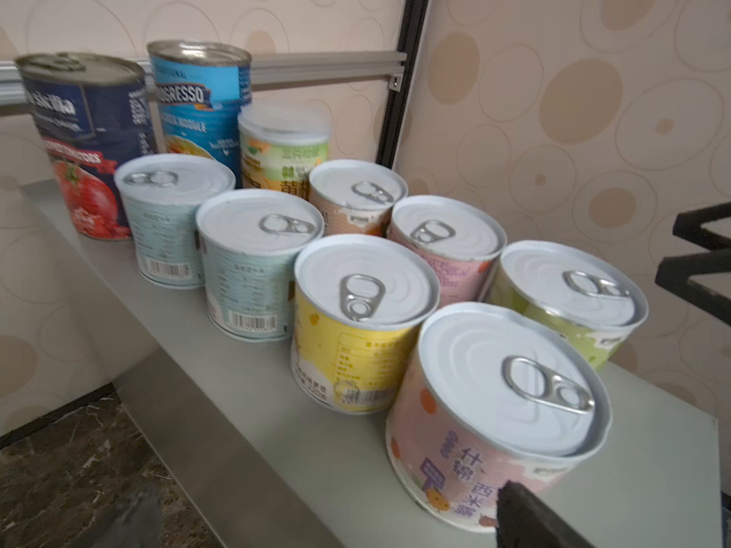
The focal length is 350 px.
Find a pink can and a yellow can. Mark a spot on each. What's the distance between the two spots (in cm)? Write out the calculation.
Pink can: pixel (502, 406), depth ≈ 12.9 cm
Yellow can: pixel (365, 284), depth ≈ 17.2 cm
Offset in the image plane ≈ 6.5 cm
Depth offset = 17.2 - 12.9 = 4.3 cm
Straight-line distance = sqrt(offset in the image plane^2 + depth offset^2) = sqrt(6.5^2 + 4.3^2) = 7.8 cm
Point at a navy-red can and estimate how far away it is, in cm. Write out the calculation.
Pixel: (85, 90)
Opposite edges: (48, 155), (151, 124)
Size in pixels = sqrt((151 - 48)^2 + (155 - 124)^2) = 108 px
True size ≈ 7.3 cm
Distance from the camera = focal length * true size / size in pixels = 350 * 7.3 / 108 = 23.7 cm
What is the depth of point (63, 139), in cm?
23.3
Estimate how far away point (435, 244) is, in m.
0.21
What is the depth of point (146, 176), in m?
0.23
